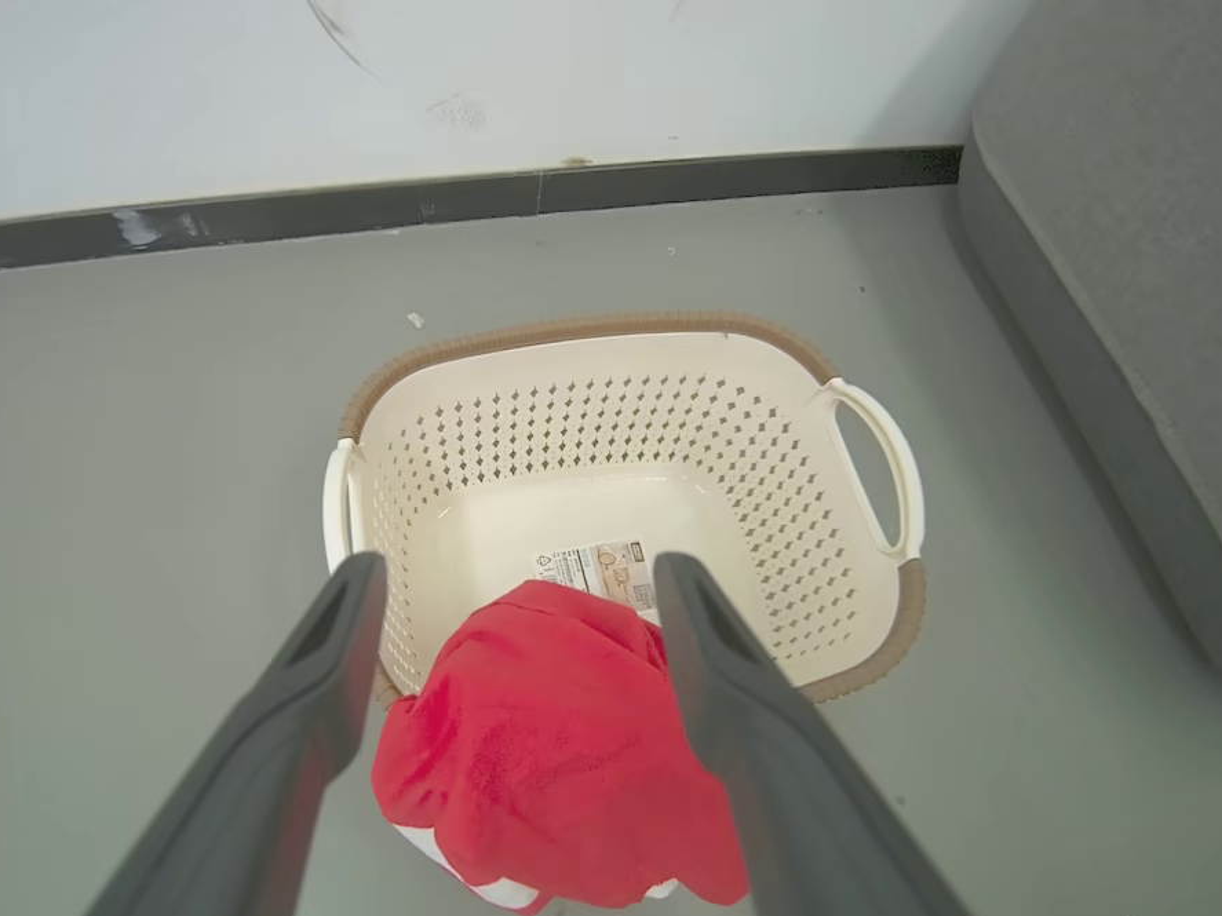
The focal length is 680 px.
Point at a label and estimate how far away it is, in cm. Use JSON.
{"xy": [606, 569], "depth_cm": 47.5}
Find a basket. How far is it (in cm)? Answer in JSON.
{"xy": [624, 435], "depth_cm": 47.7}
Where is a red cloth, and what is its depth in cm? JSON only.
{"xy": [539, 762], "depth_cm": 25.4}
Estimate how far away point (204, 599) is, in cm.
46.0
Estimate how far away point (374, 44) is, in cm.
47.0
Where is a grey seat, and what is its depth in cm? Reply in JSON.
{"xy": [1188, 194], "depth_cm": 39.0}
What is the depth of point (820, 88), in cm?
56.2
